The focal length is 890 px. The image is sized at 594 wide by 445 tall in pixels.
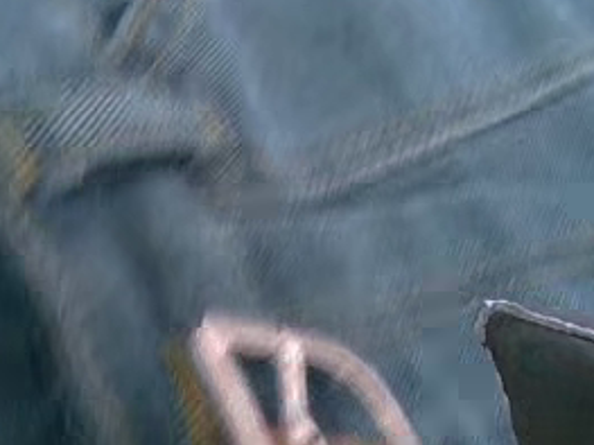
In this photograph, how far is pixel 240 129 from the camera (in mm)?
202

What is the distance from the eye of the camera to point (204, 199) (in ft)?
0.61

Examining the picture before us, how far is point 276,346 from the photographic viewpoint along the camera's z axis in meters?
0.17

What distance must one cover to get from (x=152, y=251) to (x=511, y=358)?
0.08 meters

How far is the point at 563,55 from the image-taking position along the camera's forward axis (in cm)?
25.5

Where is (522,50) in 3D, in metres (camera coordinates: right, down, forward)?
(0.060, -0.046, 0.249)

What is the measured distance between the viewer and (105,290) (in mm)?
158

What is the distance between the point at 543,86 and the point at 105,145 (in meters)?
0.13

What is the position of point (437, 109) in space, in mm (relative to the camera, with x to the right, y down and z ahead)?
(34, -28, 228)

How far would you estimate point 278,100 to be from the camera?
21.3cm

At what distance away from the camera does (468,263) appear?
0.696 feet

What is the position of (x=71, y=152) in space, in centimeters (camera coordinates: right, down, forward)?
(-4.1, -1.3, 15.8)

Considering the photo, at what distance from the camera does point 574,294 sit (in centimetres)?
21.9

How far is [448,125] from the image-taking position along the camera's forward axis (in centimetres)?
22.7

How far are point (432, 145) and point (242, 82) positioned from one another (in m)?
0.05
